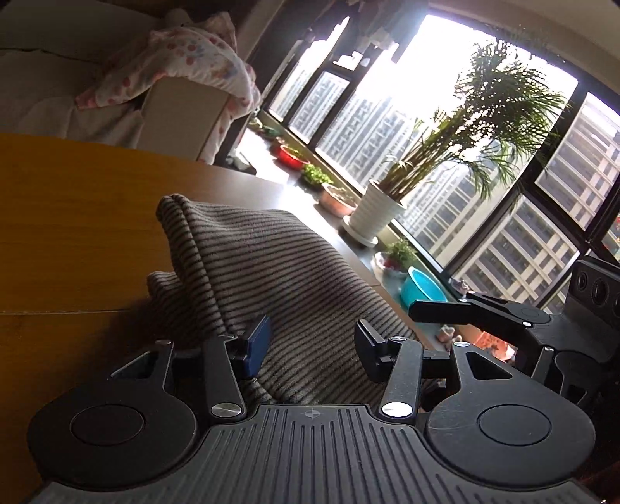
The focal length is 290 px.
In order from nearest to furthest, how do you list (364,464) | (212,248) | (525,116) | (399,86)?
(364,464) → (212,248) → (525,116) → (399,86)

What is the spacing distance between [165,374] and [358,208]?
2.13 meters

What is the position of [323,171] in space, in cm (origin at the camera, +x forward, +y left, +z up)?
(289.0, -12.9, 86.9)

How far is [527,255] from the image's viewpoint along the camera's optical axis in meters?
1.64

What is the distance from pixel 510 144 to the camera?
1.57 metres

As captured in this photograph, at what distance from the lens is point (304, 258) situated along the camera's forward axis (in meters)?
0.20

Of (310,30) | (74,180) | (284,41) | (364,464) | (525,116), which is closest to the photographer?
(364,464)

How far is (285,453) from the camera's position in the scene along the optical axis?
0.159 feet

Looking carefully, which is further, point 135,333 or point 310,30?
point 310,30

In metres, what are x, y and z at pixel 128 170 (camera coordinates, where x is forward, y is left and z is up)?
(0.288, 0.219, 0.103)

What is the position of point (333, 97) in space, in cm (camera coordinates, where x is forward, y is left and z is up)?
(294.2, -25.7, 179.7)

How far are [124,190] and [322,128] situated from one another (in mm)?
3103

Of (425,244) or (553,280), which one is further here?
(425,244)

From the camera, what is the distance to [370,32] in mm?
1722

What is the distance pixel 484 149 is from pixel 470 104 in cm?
34.7

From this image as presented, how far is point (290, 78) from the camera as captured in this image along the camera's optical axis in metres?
3.50

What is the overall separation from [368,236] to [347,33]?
204.1 cm

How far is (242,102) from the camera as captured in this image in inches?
30.55

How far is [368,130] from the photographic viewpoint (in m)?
2.64

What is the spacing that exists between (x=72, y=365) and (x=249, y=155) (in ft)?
8.38

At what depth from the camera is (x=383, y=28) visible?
1660mm

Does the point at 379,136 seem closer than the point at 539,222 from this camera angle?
No

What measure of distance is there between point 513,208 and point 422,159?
2.500ft
